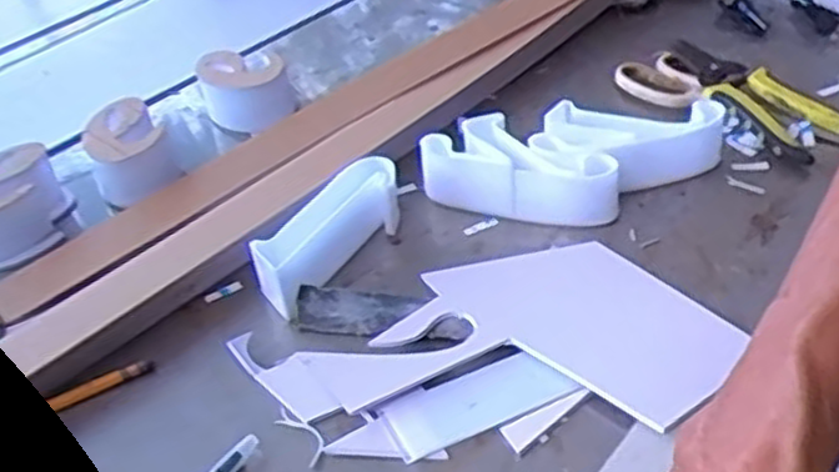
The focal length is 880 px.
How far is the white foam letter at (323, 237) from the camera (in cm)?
57.6
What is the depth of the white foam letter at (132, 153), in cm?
67.8
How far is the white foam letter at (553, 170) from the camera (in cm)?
61.3
